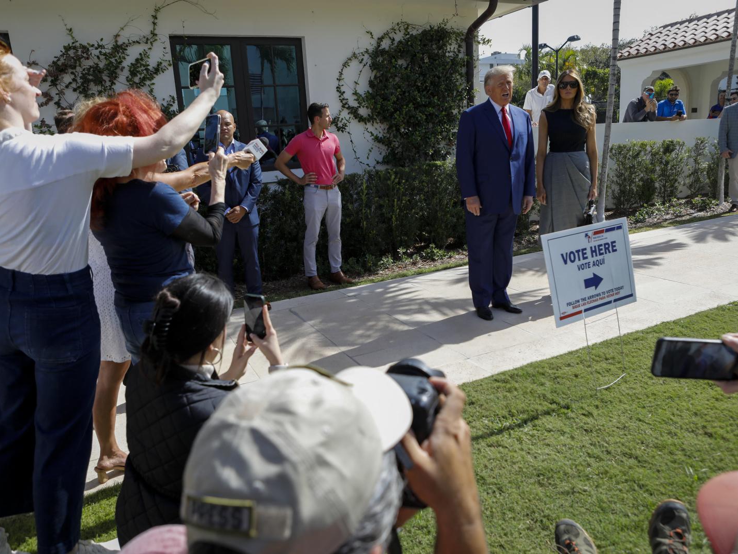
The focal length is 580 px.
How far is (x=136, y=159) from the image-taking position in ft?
7.20

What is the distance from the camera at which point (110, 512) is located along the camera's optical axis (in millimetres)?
3005

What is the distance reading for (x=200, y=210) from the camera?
6830 mm

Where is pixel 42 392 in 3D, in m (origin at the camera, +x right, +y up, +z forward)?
(-1.27, -0.45, 2.25)

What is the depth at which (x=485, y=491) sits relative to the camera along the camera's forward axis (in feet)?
9.62

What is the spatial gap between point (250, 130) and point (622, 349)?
6100 mm

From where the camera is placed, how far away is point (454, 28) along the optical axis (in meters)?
9.53

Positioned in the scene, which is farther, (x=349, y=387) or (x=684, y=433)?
(x=684, y=433)

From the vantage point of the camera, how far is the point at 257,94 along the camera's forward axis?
8391 mm

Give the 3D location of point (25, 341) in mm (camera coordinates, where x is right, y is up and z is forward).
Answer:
(-1300, -245, 2186)

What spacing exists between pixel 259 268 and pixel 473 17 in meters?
6.06

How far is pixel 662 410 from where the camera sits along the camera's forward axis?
3575 mm

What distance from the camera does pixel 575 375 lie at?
4.14m

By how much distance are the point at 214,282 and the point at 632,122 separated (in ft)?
39.5

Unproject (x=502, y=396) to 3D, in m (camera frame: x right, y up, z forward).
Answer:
(0.90, -0.80, 3.88)

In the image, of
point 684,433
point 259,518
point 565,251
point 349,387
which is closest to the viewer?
point 259,518

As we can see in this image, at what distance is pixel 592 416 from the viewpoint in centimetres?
358

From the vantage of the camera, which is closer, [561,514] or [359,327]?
[561,514]

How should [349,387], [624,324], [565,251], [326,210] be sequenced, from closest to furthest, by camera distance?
1. [349,387]
2. [565,251]
3. [624,324]
4. [326,210]

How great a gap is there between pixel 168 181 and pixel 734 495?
2.63 metres

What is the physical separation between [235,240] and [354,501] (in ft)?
19.5

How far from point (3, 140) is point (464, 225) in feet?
23.9
